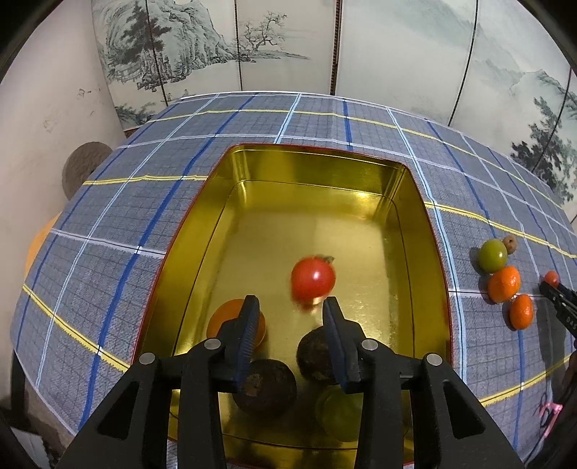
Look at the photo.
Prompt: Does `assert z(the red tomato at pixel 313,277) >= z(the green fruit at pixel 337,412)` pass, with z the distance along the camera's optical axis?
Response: yes

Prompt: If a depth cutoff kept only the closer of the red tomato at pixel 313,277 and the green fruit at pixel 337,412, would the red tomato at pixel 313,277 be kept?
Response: no

